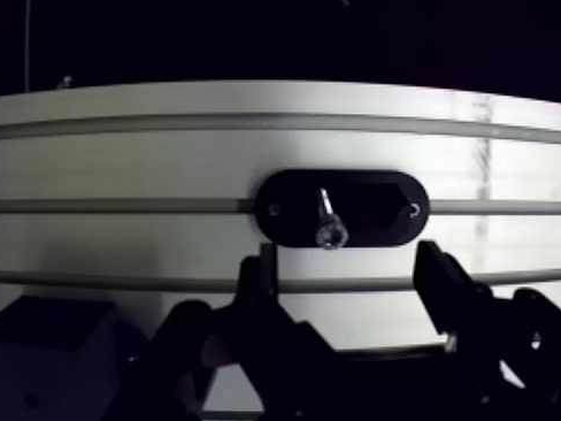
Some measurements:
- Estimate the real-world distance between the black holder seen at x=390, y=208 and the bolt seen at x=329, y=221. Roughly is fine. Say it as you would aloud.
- Six centimetres
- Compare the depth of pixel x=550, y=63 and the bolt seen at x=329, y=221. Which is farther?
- Pixel x=550, y=63
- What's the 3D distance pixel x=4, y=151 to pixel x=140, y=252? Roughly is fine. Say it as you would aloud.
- Twelve centimetres
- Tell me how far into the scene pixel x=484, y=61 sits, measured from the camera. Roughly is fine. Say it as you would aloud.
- Twenty-five centimetres
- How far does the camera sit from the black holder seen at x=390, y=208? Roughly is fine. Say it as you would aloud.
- Twenty-five centimetres
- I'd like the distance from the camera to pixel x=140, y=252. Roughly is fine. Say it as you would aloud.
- Twenty-six centimetres
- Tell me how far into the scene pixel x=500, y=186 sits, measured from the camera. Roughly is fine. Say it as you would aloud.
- Twenty-six centimetres
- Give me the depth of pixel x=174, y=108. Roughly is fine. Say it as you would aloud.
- Twenty-five centimetres
